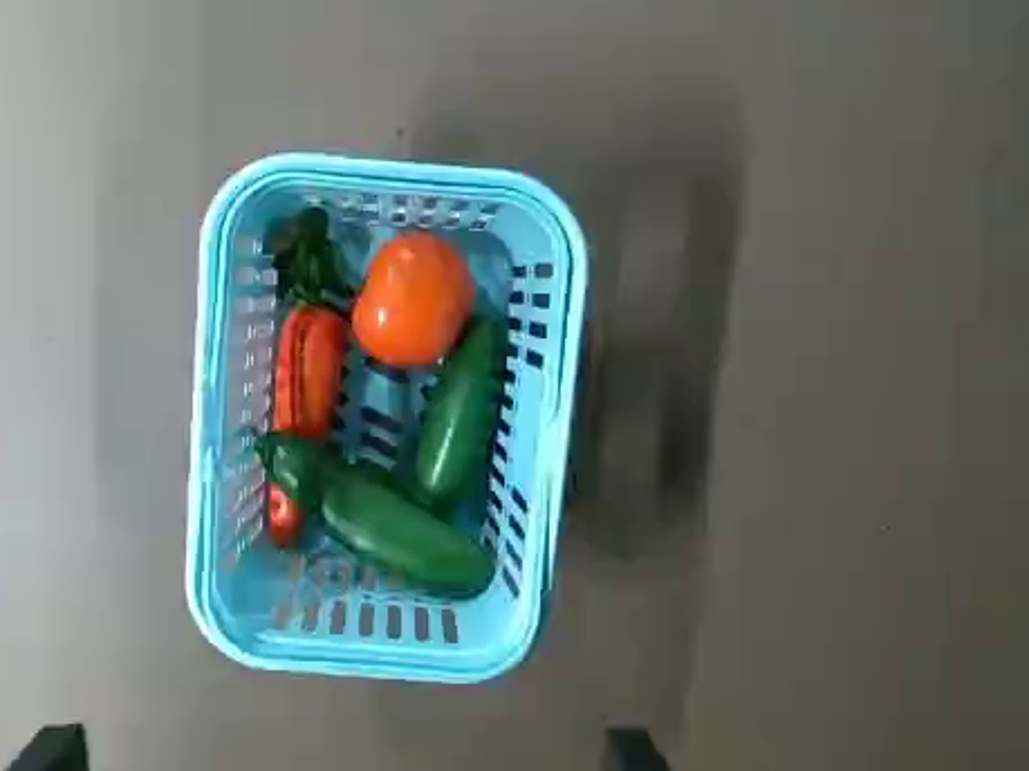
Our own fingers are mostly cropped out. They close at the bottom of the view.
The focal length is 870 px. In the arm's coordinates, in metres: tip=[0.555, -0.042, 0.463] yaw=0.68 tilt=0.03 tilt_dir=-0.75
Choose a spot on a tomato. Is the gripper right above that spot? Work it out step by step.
Tomato: at (415, 296)
Where the gripper would land: (387, 414)
Error right in the image ~ 0.019 m
Error up in the image ~ 0.081 m
Image right, in the arm's axes = (cos(yaw), sin(yaw)) = (cos(0.68), sin(0.68)) = (0.778, 0.629)
Image up, in the arm's axes = (-sin(yaw), cos(yaw)) = (-0.629, 0.778)
Move = error right * image right + error up * image up = 0.019 * (0.778, 0.629) + 0.081 * (-0.629, 0.778) = (-0.036, 0.075) m
New position = tip + move = (0.555, -0.042) + (-0.036, 0.075) = (0.519, 0.033) m
Distance to move = sqrt((-0.036)**2 + 0.075**2) = 0.083 m
Lined up (within 0.02 m)? 0.083 >= 0.02, so no
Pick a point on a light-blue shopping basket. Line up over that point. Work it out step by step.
Light-blue shopping basket: at (391, 171)
Where the gripper would land: (387, 414)
Error right in the image ~ 0.006 m
Error up in the image ~ 0.143 m
Image right, in the arm's axes = (cos(yaw), sin(yaw)) = (cos(0.68), sin(0.68)) = (0.778, 0.629)
Image up, in the arm's axes = (-sin(yaw), cos(yaw)) = (-0.629, 0.778)
Move = error right * image right + error up * image up = 0.006 * (0.778, 0.629) + 0.143 * (-0.629, 0.778) = (-0.085, 0.115) m
New position = tip + move = (0.555, -0.042) + (-0.085, 0.115) = (0.470, 0.073) m
Distance to move = sqrt((-0.085)**2 + 0.115**2) = 0.143 m
Already lined up (within 0.02 m)? 0.143 >= 0.02, so no
